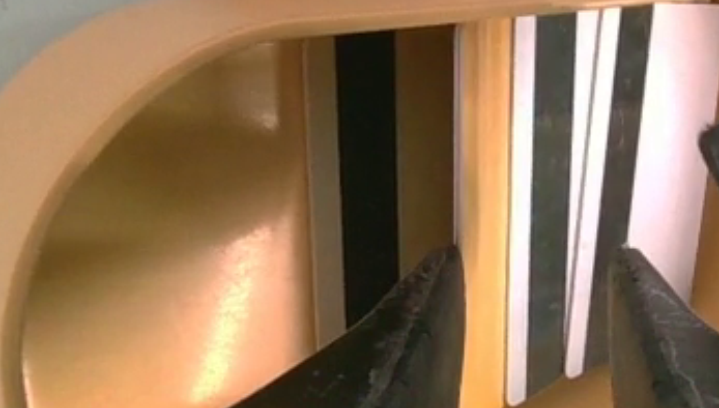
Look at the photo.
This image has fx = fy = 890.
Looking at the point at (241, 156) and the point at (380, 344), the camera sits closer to the point at (380, 344).
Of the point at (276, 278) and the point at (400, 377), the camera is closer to the point at (400, 377).
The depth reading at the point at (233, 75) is 0.15 m.
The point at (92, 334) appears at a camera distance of 0.15 m.
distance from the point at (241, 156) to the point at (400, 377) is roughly 0.07 m
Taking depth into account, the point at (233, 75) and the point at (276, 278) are 0.04 m apart.
